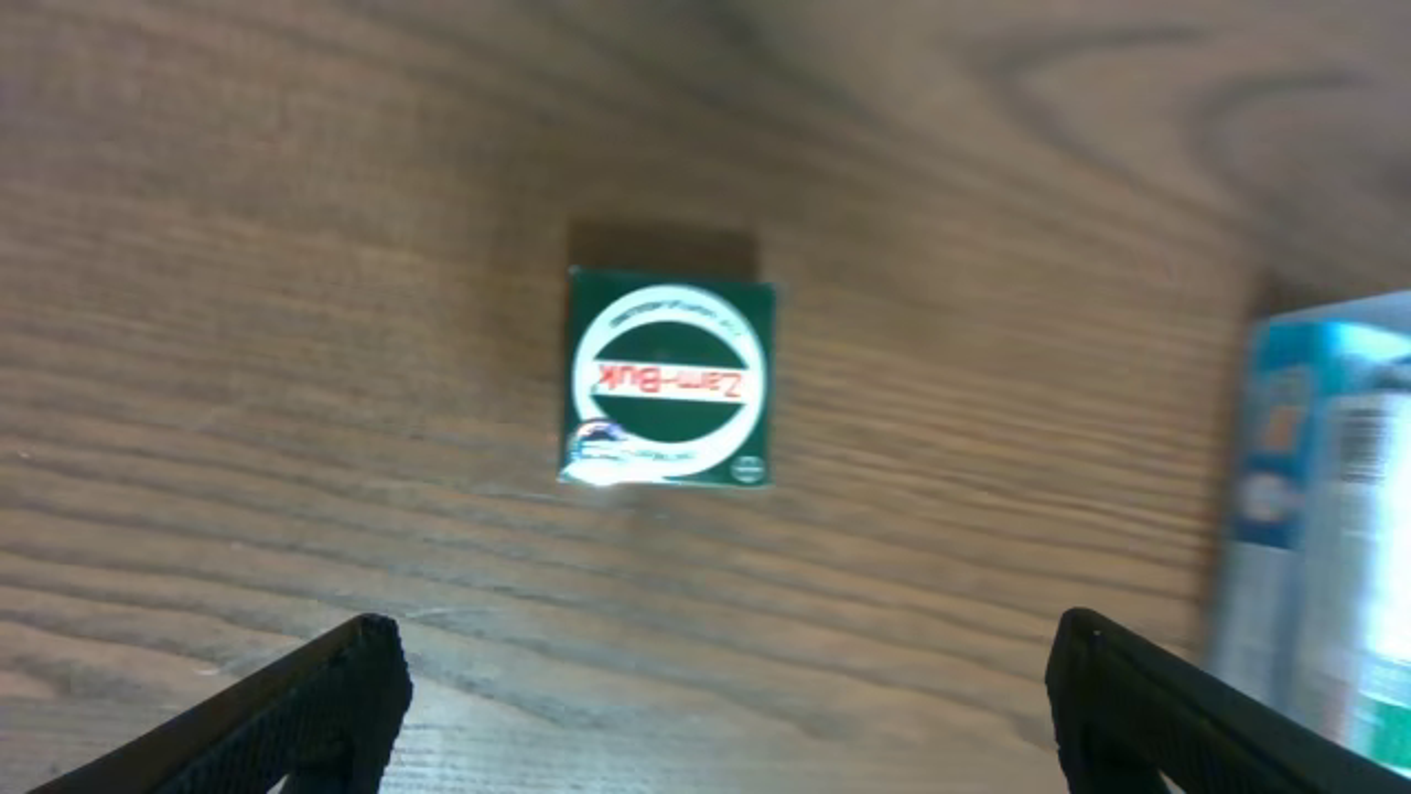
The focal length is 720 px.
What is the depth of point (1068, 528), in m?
0.267
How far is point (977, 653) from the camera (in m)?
0.257
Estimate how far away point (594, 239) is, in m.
0.234
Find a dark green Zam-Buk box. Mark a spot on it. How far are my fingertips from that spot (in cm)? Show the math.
Where the fingertips would meet: pixel (704, 652), depth ≈ 9.5 cm
Dark green Zam-Buk box: pixel (669, 400), depth ≈ 20.9 cm
Forward = object depth - fingertip depth = 20.9 - 9.5 = 11.4 cm
Right of the fingertips ≈ -1.1 cm
Down from the fingertips ≈ -3.3 cm
Distance = sqrt(forward^2 + right^2 + down^2) = sqrt(11.4^2 + (-1.1)^2 + (-3.3)^2) = 11.9 cm
